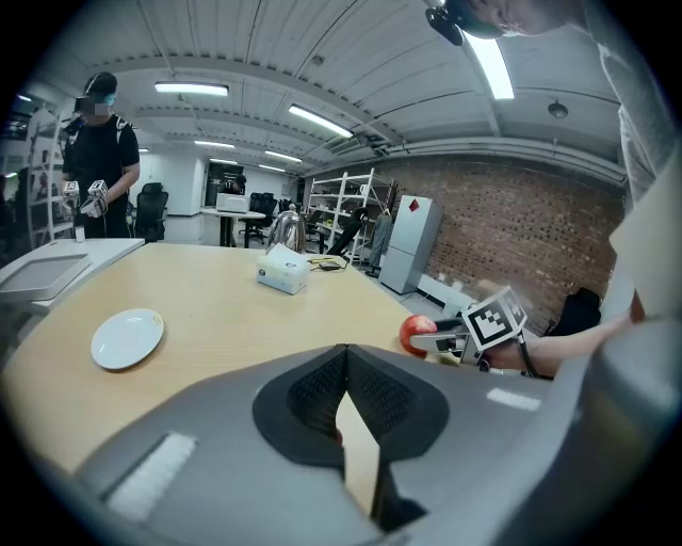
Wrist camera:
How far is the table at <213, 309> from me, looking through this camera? Approximately 0.29 m.
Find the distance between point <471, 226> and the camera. It's roughly 1.98 m from the lens.
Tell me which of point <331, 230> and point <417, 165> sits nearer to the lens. Going with point <417, 165>.
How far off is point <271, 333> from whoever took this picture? It's about 0.28 m away.
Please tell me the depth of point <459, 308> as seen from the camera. It's roughly 2.01 m from the lens.
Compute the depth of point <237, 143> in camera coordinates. Looks like 3.59 m.
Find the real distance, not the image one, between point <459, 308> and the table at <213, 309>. Estimated: 2.67 m.
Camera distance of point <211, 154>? Its depth is about 3.95 m.
